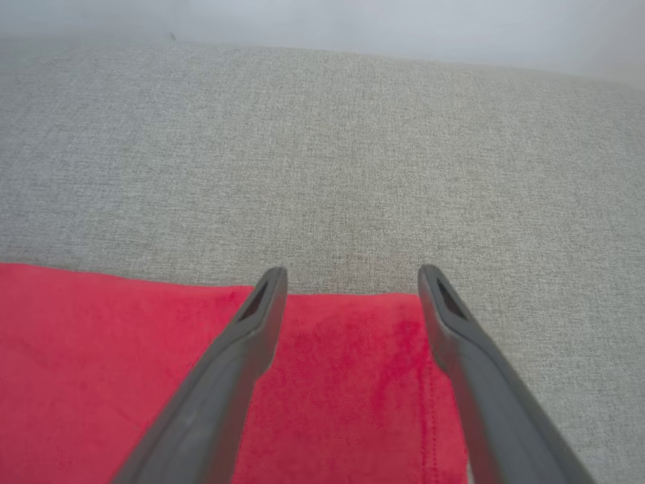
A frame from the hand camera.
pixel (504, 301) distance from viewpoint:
0.159 meters
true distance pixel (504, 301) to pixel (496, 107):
0.151 meters
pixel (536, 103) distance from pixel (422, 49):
0.196 meters
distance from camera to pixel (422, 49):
0.386 meters
